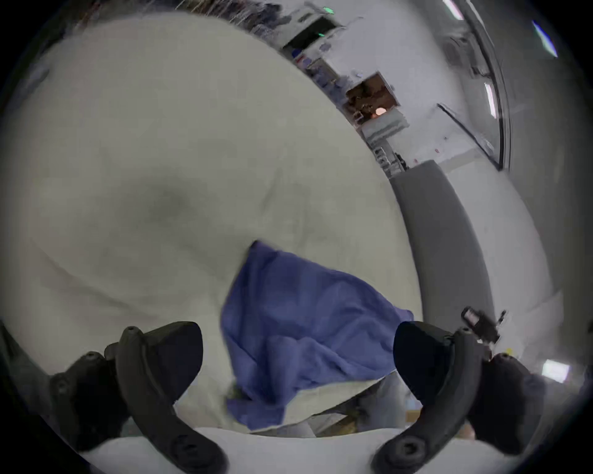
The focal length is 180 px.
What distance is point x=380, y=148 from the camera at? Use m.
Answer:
Roughly 5.276 m.
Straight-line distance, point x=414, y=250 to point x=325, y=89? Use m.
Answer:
Looks like 6.001 m.
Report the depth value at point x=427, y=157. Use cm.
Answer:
Looks like 588.7 cm.
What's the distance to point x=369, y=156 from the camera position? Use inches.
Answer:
I'd say 41.0 in.
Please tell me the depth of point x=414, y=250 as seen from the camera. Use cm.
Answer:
Looks like 106.9 cm.
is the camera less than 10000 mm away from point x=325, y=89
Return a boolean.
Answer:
true
